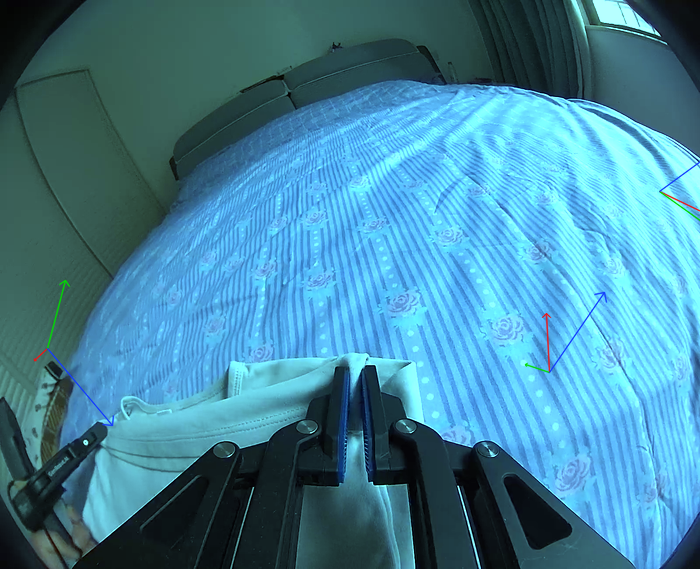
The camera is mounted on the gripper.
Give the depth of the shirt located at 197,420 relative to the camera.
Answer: Depth: 14.1 cm.
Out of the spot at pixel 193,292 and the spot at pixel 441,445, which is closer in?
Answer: The nearer one is the spot at pixel 441,445.
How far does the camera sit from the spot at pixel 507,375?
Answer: Looks like 11.5 cm.
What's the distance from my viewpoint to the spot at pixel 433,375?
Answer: Depth: 13.0 cm.
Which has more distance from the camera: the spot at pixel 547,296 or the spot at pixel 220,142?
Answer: The spot at pixel 220,142.
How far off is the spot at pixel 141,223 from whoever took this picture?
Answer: Depth: 151.5 cm.
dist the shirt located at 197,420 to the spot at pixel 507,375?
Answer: approx 18.4 cm
